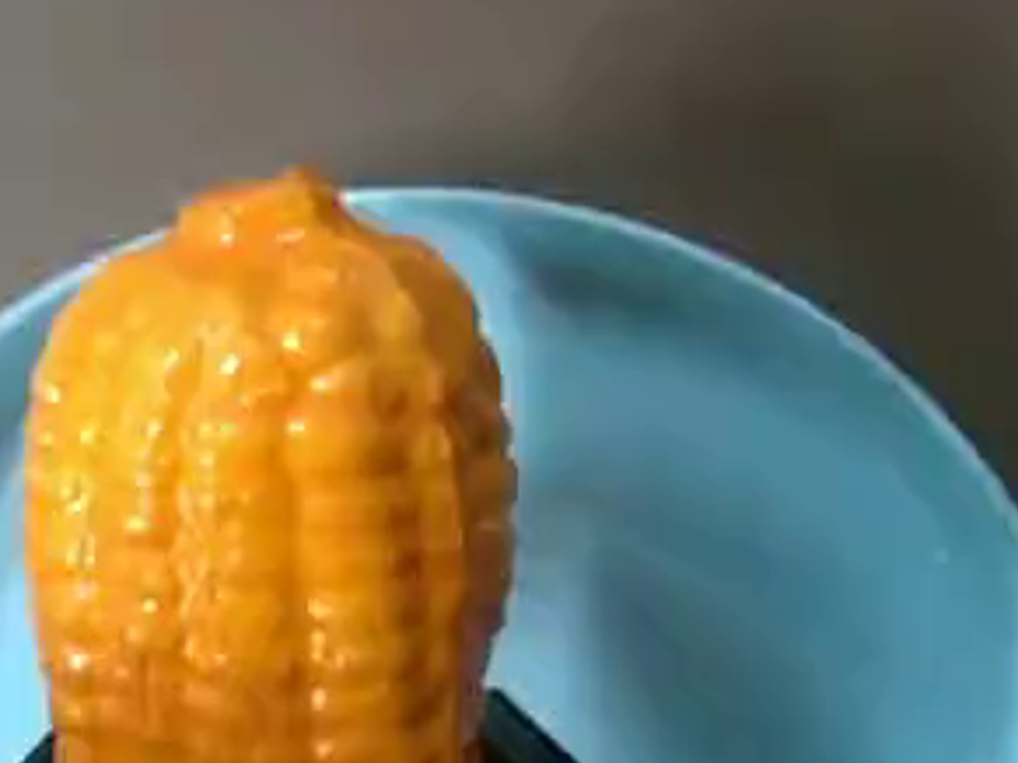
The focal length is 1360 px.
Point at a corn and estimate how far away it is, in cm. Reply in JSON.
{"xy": [264, 551], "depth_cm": 10.1}
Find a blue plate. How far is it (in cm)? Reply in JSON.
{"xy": [809, 582], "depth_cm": 20.2}
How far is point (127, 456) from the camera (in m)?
0.104
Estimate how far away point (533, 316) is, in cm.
19.6
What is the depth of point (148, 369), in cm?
10.5
